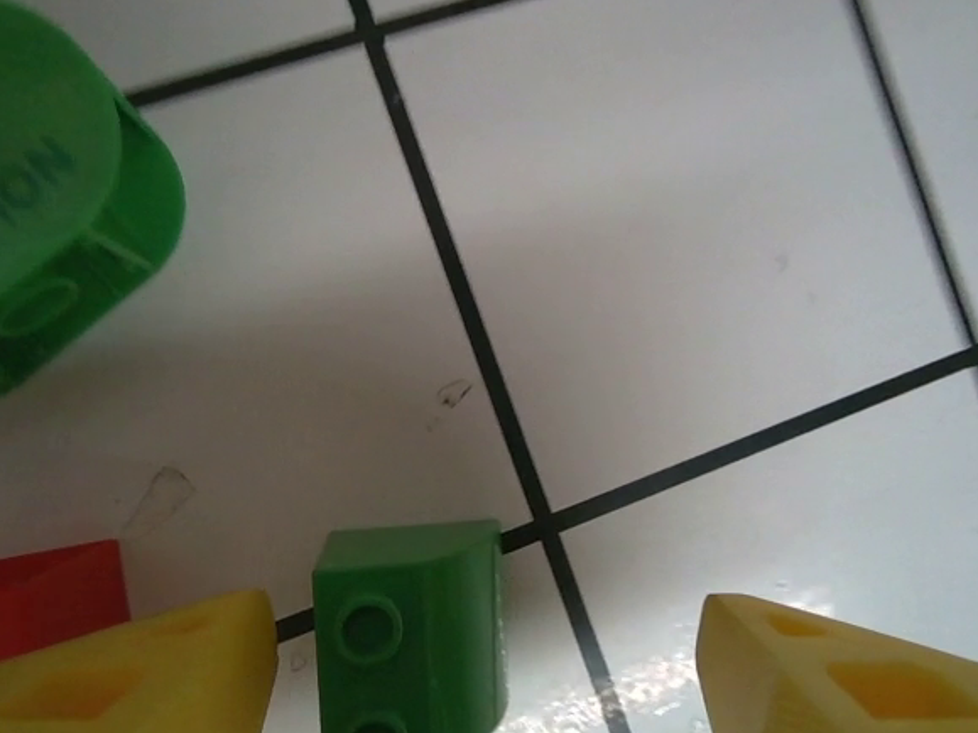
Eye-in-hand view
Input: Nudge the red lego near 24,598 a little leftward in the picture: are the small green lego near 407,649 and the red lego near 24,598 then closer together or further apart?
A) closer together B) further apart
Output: B
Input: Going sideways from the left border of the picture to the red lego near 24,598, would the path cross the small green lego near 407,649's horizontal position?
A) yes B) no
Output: B
